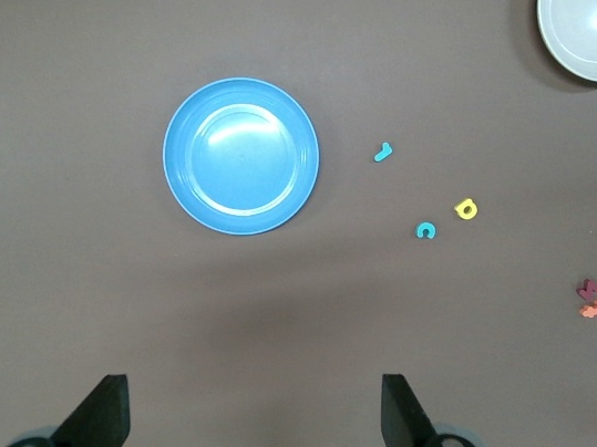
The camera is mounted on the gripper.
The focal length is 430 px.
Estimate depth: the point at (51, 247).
It's roughly 572 mm from the lens.
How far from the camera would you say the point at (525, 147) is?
Its depth is about 578 mm.
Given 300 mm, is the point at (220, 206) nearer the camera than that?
no
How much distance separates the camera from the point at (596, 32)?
The depth is 552 mm.
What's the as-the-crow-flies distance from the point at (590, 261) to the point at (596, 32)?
~302 mm
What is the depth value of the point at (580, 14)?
Roughly 547 mm from the viewpoint.
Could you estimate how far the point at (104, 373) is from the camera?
Depth: 603 mm.
